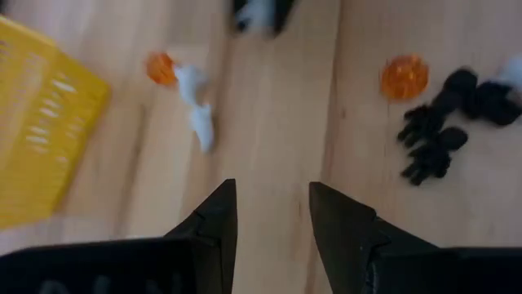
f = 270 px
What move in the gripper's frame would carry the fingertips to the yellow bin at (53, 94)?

Left: 15.6 cm / up: 2.9 cm / forward: 8.7 cm.

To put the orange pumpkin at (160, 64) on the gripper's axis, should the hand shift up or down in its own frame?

Up.

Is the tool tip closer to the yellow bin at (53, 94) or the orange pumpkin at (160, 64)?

The orange pumpkin.

